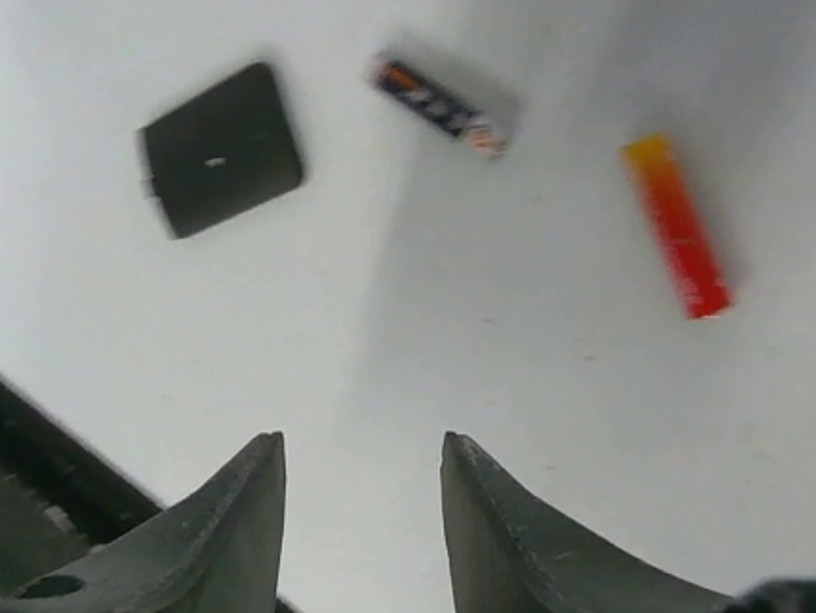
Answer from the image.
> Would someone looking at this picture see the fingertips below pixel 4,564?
no
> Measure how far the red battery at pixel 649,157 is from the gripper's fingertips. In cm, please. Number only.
9.2
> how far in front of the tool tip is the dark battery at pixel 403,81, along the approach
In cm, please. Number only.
9.4
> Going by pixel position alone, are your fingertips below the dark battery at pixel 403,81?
yes
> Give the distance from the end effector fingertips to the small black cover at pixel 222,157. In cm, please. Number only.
11.8
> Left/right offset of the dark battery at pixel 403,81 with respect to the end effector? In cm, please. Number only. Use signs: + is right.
1.0
